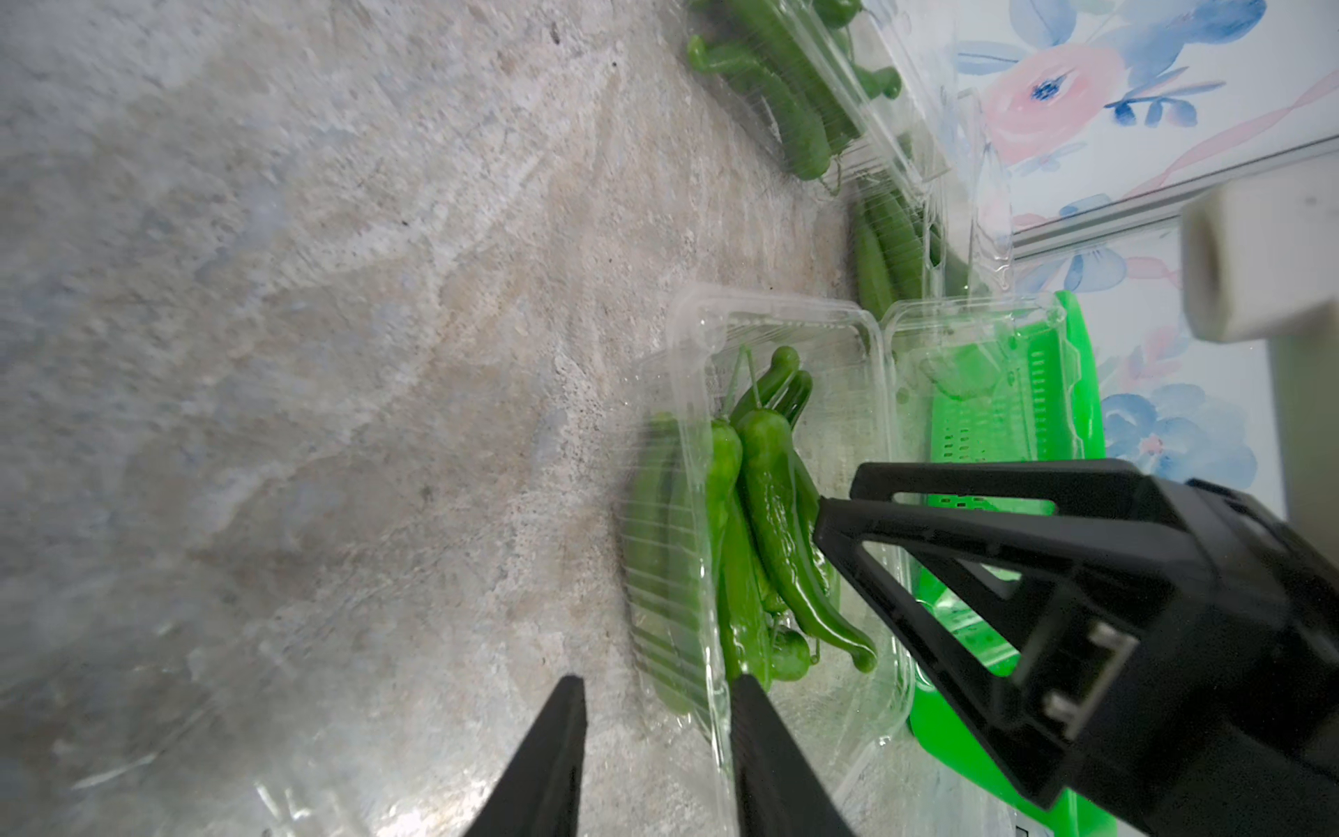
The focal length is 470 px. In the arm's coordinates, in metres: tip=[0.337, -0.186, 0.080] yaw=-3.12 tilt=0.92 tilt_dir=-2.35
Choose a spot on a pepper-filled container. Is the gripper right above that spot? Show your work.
Pepper-filled container: pixel (844, 707)
Where the gripper would land: (513, 624)
Gap right in the image ≈ 0.212 m
Gap up in the image ≈ -0.085 m
Image right, in the arm's axes = (cos(yaw), sin(yaw)) = (cos(-3.12), sin(-3.12)) = (-1.000, -0.022)
Image up, in the arm's axes = (-sin(yaw), cos(yaw)) = (0.022, -1.000)
Move = gap right × image right + gap up × image up = 0.212 × (-1.000, -0.022) + (-0.085) × (0.022, -1.000) = (-0.214, 0.080) m
Target = tip + move = (0.337, -0.186) + (-0.214, 0.080) = (0.123, -0.106) m
Distance to move = √((-0.214)² + 0.080²) = 0.228 m
Lined up (within 0.02 m)? 0.228 ≥ 0.02, so no
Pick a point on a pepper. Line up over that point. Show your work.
Pepper: pixel (764, 431)
Where the gripper would land: (513, 624)
Gap right in the image ≈ 0.075 m
Gap up in the image ≈ 0.057 m
Image right, in the arm's axes = (cos(yaw), sin(yaw)) = (cos(-3.12), sin(-3.12)) = (-1.000, -0.022)
Image up, in the arm's axes = (-sin(yaw), cos(yaw)) = (0.022, -1.000)
Move = gap right × image right + gap up × image up = 0.075 × (-1.000, -0.022) + 0.057 × (0.022, -1.000) = (-0.074, -0.059) m
Target = tip + move = (0.337, -0.186) + (-0.074, -0.059) = (0.263, -0.245) m
Distance to move = √((-0.074)² + (-0.059)²) = 0.095 m
Lined up to begin with (within 0.02 m)? 0.095 ≥ 0.02, so no
